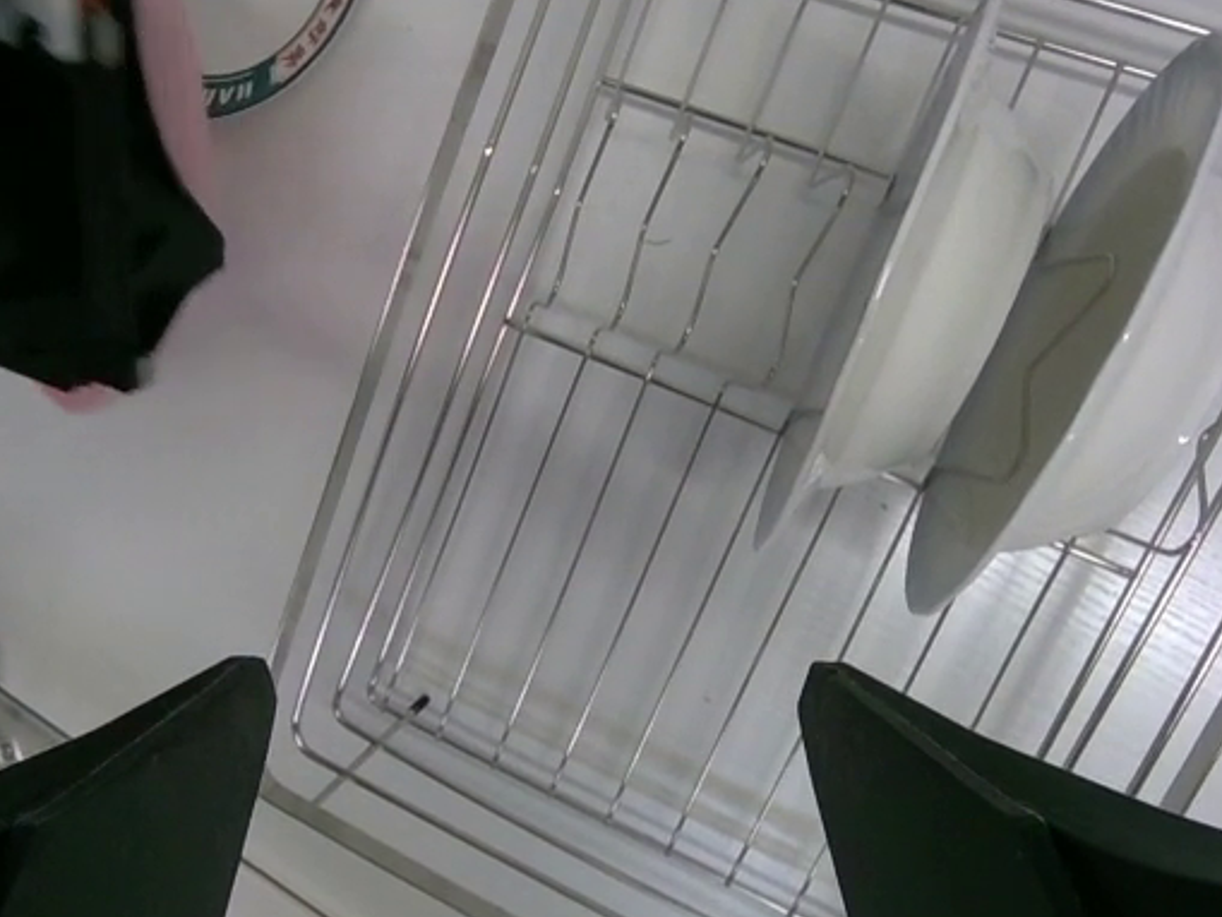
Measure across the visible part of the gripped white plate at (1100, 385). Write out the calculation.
Real size ≈ 5.6 cm
Opposite edges: (1019, 298), (1219, 398)
Size in pixels = sqrt((1219 - 1019)^2 + (398 - 298)^2) = 224 px
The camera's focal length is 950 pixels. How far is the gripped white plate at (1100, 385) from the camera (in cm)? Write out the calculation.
Distance from the camera = focal length * real size / size in pixels = 950 * 5.6 / 224 = 23.8 cm
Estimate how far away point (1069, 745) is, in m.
0.40
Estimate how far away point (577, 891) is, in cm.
46.2
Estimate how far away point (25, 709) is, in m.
0.55
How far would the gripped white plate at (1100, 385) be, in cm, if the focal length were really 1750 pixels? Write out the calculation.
Distance from the camera = focal length * real size / size in pixels = 1750 * 5.6 / 224 = 43.8 cm
